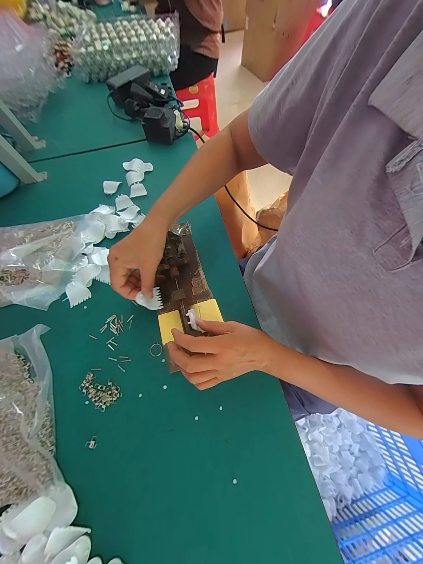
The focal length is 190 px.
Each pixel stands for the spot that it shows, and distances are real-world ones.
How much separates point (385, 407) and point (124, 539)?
38.6 centimetres

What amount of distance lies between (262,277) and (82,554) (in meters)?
0.448

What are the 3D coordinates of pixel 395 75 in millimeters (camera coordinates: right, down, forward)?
(133, -149, 139)

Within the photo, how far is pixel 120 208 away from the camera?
1.438ft

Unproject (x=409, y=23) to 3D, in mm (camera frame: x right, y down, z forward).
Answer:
(138, -180, 133)

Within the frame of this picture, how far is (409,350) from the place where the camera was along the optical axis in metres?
0.167

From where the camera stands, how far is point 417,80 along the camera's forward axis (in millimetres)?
127

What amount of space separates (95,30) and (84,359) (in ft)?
3.454

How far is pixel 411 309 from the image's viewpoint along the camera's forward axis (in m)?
0.161

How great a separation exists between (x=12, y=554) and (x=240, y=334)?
39.2cm

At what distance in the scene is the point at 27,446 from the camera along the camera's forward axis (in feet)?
0.885

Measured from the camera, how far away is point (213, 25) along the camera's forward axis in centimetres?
104.7

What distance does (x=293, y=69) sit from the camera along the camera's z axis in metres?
0.220

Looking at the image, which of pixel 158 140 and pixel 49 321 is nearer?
pixel 49 321

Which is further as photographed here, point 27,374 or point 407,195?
point 27,374

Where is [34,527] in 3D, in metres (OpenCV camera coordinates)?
(-0.218, 0.304, 0.237)

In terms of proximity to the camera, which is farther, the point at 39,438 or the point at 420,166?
the point at 39,438

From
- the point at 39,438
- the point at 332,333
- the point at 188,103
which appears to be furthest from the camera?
the point at 188,103

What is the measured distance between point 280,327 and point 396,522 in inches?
32.19

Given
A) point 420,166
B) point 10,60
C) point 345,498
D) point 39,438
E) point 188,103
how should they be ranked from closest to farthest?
point 420,166 → point 39,438 → point 10,60 → point 345,498 → point 188,103

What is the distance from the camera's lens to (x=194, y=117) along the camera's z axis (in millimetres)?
1545

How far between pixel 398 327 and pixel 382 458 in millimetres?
995

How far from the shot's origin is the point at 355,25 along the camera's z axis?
0.524ft
